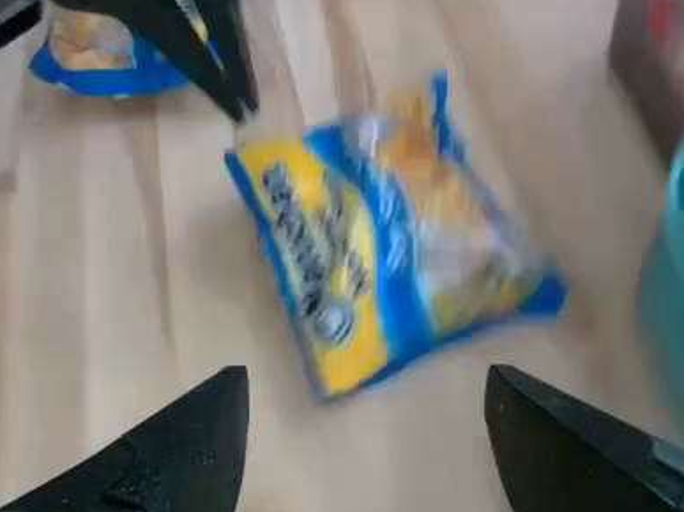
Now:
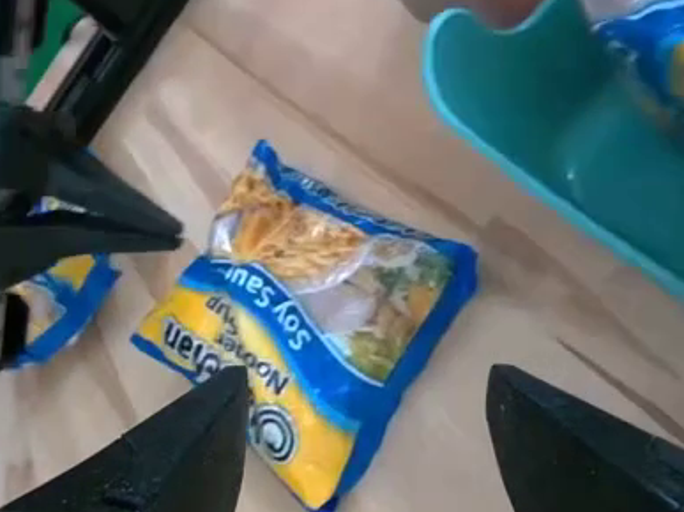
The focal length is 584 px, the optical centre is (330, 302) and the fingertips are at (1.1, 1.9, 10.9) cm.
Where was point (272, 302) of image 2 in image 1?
[393, 216]
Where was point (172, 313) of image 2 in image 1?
[284, 159]
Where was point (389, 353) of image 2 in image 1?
[459, 317]
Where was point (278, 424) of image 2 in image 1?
[341, 312]
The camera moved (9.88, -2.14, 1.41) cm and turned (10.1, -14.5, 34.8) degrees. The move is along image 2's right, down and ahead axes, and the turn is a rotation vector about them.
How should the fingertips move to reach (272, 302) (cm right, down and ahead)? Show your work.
Match in image 1: (393, 216)
Lens distortion: small
Corrected for the turn = (393, 216) rotated by (-10.1, 14.5, -34.8) degrees = (506, 246)
Shift in x = 506 − 272 = 234 px
Pixels from centre = 506 − 330 = 176 px
Depth = (focal length × move right − pixels from centre × move ahead) / shift = (584 × 9.88 − 176 × 1.41) / 234 = (5769.92 − 248.16) / 234 = 5521.76 / 234 = 23.6 cm
Right of the camera = (x − centre x) × depth / focal length = (272 − 330) × 23.6 / 584 = -2.3 cm
Down from the camera = (y − centre y) × depth / focal length = (302 − 302) × 23.6 / 584 = 0.0 cm
From the fingertips = (right, down, depth) − fingertips = (-2.3, 0.0, 23.6) − (1.1, 1.9, 10.9) = (-3.4, -1.9, 12.7) cm
Would the fingertips close on that exact spot? no
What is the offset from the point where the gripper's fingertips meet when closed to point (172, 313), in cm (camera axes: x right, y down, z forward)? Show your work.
Match in image 1: (284, 159)
Lens distortion: small
Corrected for the turn = (284, 159) rotated by (-10.1, 14.5, -34.8) degrees = (382, 266)
Shift in x = 382 − 172 = 210 px
Pixels from centre = 382 − 330 = 52 px
Depth = (focal length × move right − pixels from centre × move ahead) / shift = (584 × 9.88 − 52 × 1.41) / 210 = (5769.92 − 73.32) / 210 = 5696.6 / 210 = 27.1 cm
Right of the camera = (x − centre x) × depth / focal length = (172 − 330) × 27.1 / 584 = -7.3 cm
Down from the camera = (y − centre y) × depth / focal length = (313 − 302) × 27.1 / 584 = 0.5 cm
From the fingertips = (right, down, depth) − fingertips = (-7.3, 0.5, 27.1) − (1.1, 1.9, 10.9) = (-8.4, -1.4, 16.2) cm
Would the fingertips close on that exact spot? no
